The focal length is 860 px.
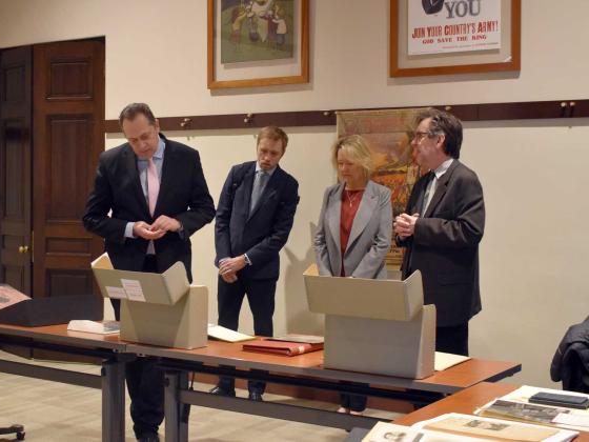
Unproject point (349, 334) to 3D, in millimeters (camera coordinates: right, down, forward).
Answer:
(176, 360, 2734)

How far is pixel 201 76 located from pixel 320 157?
3.57 ft

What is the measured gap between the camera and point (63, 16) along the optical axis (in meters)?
6.47

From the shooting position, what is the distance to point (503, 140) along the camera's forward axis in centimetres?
473

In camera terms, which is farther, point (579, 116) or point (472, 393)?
point (579, 116)

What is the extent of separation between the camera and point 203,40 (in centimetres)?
578

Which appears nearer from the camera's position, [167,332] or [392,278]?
[167,332]

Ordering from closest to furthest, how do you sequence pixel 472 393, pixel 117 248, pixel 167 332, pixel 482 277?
pixel 472 393 → pixel 167 332 → pixel 117 248 → pixel 482 277

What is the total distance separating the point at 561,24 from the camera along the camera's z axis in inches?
178

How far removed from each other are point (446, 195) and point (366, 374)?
1.13 metres

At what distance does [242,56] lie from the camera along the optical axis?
560 centimetres

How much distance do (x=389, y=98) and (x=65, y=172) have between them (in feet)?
9.13

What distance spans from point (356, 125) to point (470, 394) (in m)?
2.91

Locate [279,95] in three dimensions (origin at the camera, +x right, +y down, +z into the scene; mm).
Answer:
(-97, -801, 5468)

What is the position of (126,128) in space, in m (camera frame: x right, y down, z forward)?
(-0.78, -0.43, 4.00)

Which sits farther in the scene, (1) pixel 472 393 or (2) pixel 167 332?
(2) pixel 167 332

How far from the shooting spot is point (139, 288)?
10.2ft

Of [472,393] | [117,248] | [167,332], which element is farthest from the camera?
[117,248]

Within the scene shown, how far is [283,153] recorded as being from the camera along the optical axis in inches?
202

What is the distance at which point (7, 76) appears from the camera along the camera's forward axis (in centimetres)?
691

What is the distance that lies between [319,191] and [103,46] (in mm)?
2157

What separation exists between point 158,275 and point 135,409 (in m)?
1.21

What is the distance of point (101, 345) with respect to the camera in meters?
3.27
